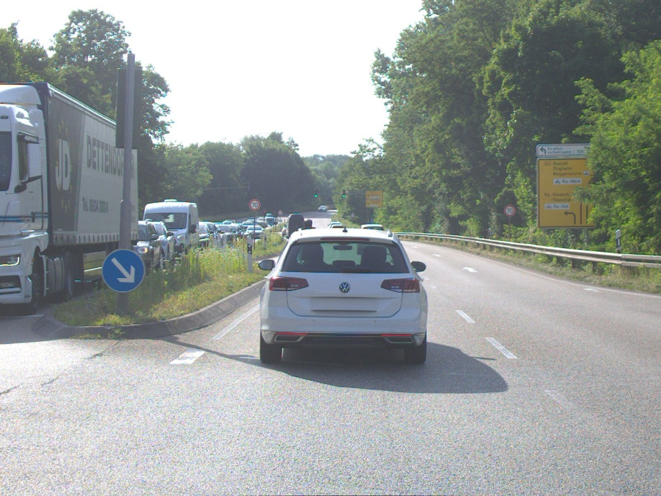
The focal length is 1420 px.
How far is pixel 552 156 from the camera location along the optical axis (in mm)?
60506

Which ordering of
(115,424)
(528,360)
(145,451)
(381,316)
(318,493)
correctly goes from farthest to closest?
(528,360)
(381,316)
(115,424)
(145,451)
(318,493)

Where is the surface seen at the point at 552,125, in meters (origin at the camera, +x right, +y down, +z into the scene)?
(10.90, -5.96, 69.45)

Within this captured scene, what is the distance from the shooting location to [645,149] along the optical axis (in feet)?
150

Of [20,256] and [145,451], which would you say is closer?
[145,451]

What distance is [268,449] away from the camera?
951cm

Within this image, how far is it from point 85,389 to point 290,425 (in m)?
2.77

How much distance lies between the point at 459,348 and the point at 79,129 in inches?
495

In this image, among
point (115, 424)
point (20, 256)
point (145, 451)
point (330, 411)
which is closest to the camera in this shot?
point (145, 451)

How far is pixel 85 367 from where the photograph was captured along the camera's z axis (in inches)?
580

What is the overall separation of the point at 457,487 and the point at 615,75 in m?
63.7

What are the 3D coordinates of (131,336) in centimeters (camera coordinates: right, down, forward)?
(-250, 110, 1777)

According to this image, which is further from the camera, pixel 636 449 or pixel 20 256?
pixel 20 256

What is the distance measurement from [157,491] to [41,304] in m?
16.2

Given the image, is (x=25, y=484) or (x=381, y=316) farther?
(x=381, y=316)

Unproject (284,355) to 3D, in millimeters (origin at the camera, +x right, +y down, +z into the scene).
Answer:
(-464, 1063, 14118)

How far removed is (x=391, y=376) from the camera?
1388cm

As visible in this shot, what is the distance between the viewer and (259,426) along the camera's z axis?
10625 mm

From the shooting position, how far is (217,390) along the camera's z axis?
41.9 feet

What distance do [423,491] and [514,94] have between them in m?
70.3

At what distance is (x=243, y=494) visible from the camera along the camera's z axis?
792cm

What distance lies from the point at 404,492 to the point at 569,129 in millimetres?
62839

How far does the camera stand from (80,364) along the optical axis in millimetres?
14752
